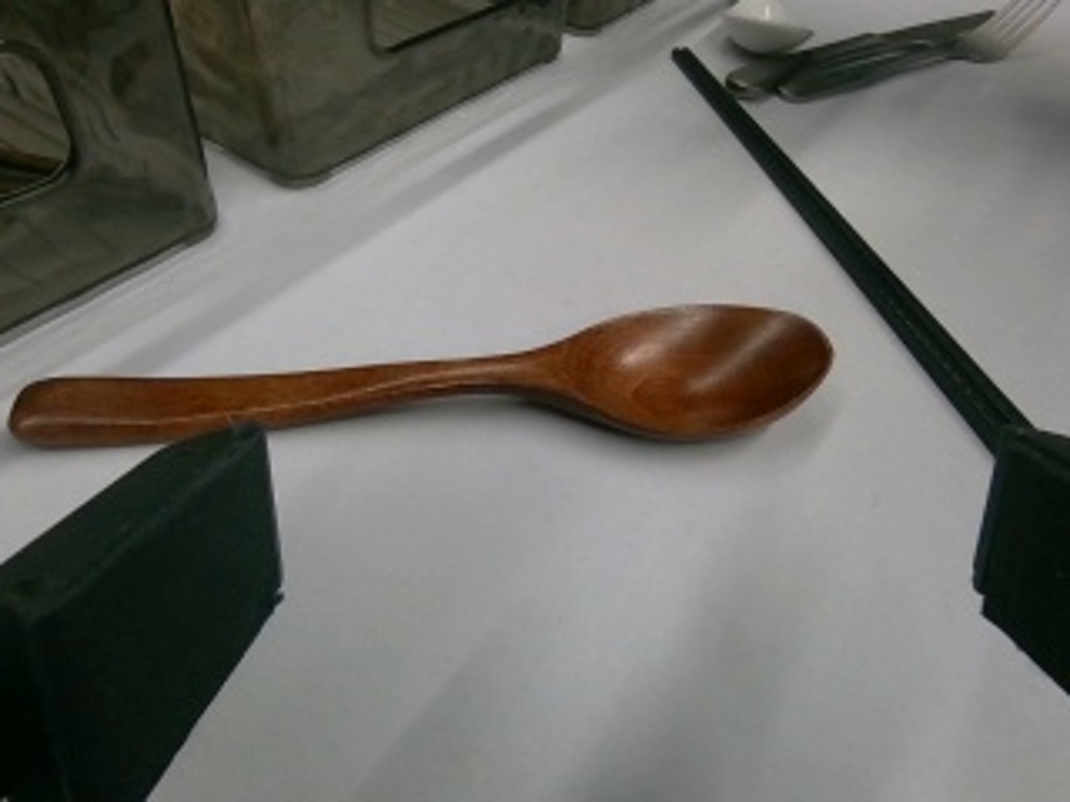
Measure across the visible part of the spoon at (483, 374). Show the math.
True size ≈ 17.6 cm
Opposite edges: (47, 379), (823, 371)
Size in pixels = √((823 − 47)² + (379 − 371)²) = 776 px
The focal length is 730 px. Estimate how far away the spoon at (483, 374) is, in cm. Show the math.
Distance from the camera = focal length × true size / size in pixels = 730 × 17.6 / 776 = 16.6 cm
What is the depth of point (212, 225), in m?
0.20
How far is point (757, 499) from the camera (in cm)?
17.0
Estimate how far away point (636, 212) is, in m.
0.24
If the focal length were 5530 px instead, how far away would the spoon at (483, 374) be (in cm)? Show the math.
Distance from the camera = focal length × true size / size in pixels = 5530 × 17.6 / 776 = 125.4 cm
